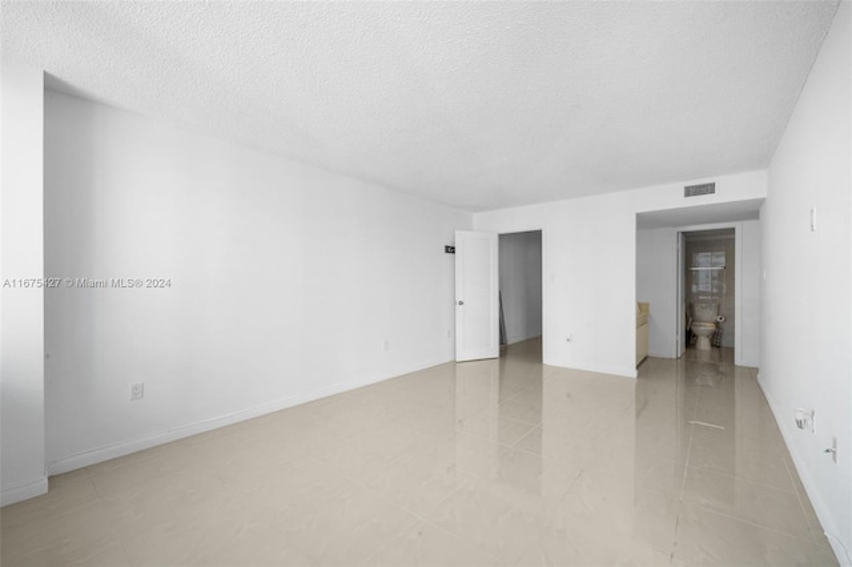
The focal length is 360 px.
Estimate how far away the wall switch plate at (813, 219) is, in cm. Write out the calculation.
Edge pixels: (812, 207), (812, 231)
Real size ≈ 13.6 cm
Size in pixels = 231 - 207 = 24 px
Depth = focal length · real size / size in pixels = 360 · 13.6 / 24 = 204.0 cm
